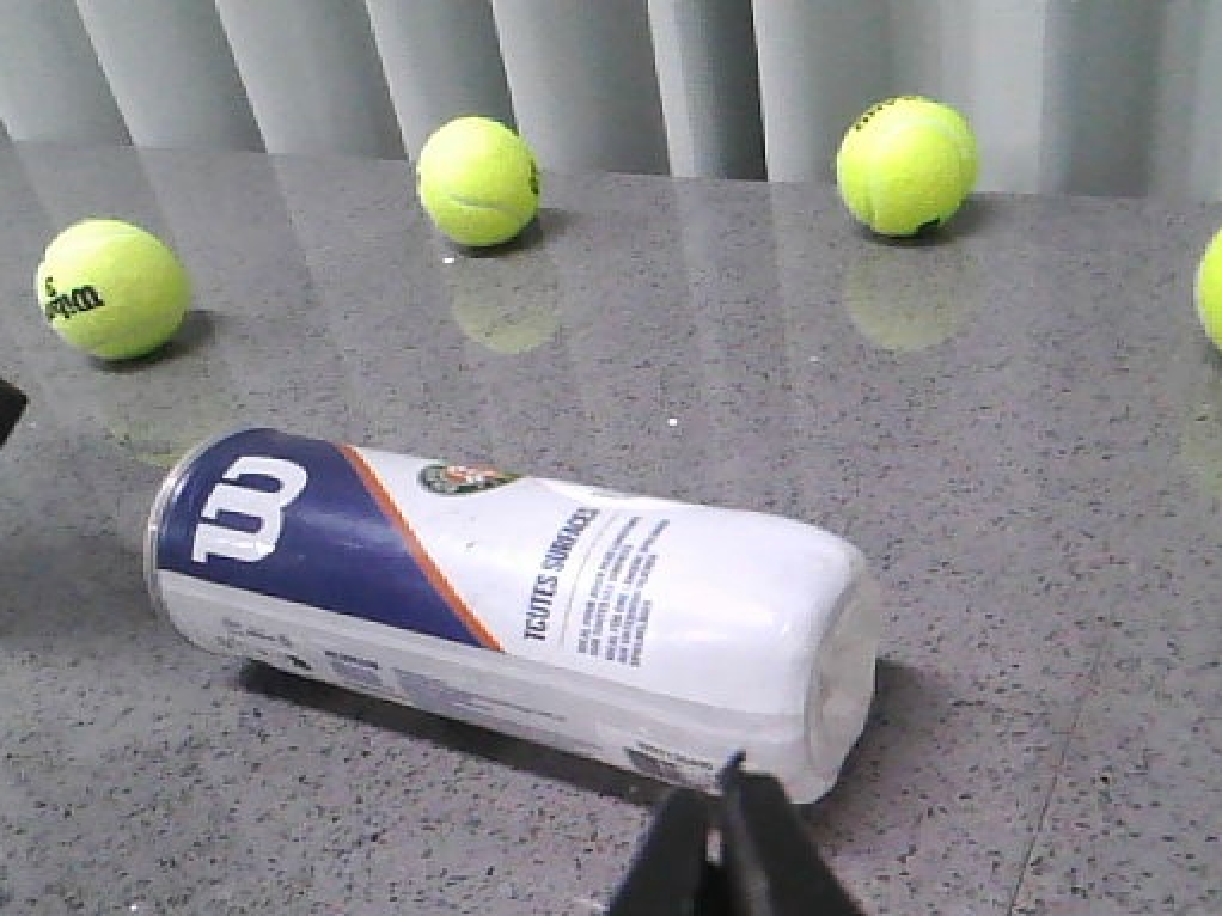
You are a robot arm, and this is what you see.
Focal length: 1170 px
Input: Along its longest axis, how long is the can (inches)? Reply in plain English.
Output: That's around 8.5 inches.
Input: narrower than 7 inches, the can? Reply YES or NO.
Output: YES
